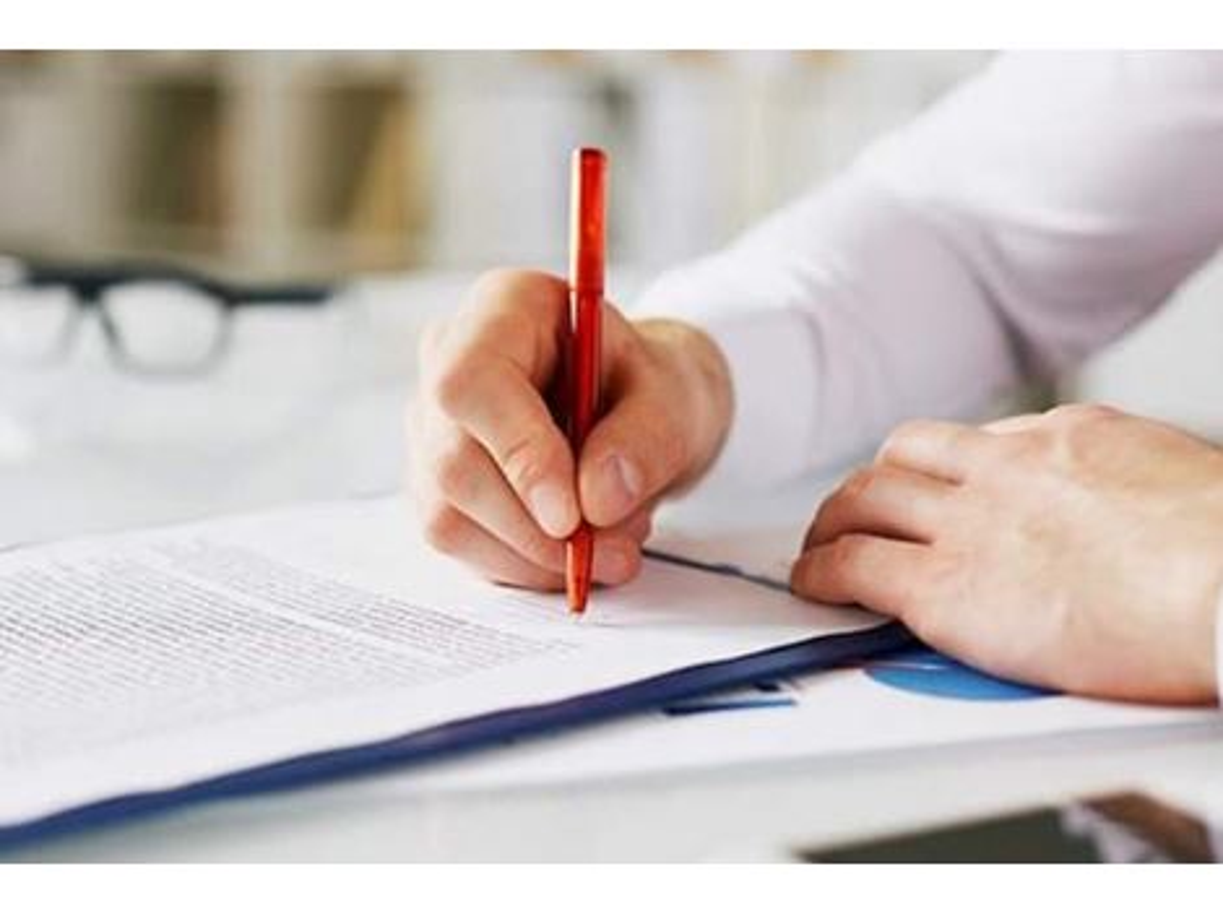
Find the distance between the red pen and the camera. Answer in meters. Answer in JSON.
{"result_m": 0.876}
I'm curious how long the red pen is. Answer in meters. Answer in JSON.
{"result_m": 0.135}
